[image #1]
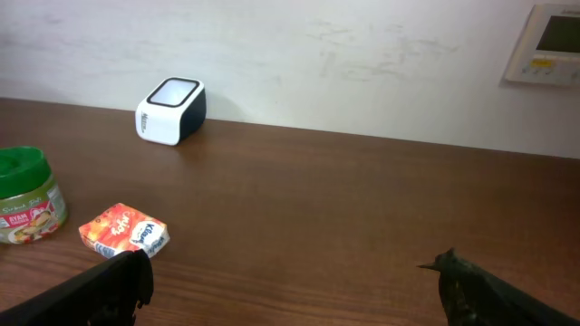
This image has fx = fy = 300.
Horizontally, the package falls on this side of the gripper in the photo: left
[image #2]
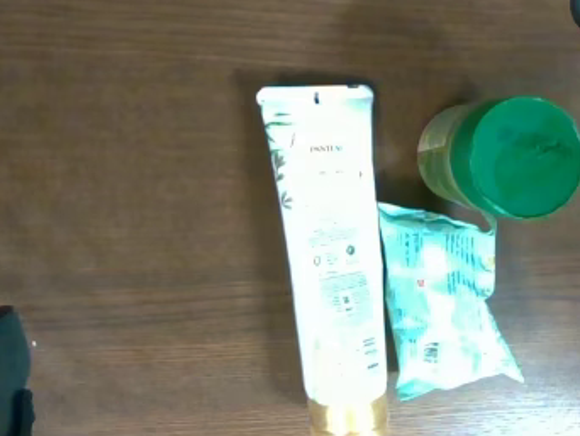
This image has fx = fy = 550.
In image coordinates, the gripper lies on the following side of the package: left.
